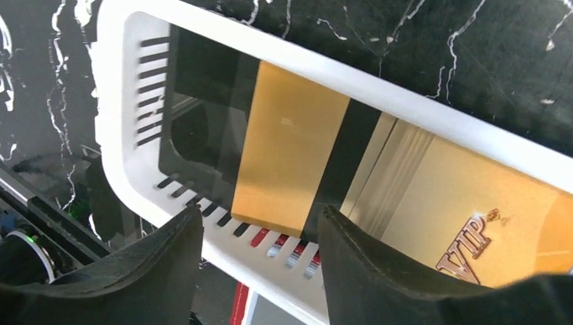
true distance the point at (291,245) to the point at (45,36) (millimeters) ... 195
nearest pick (the point at (518,194), the point at (188,54)) ... point at (518,194)
the point at (45,36) depth estimate (millimeters) ... 214
the point at (104,92) depth from viewpoint (millimeters) ... 153
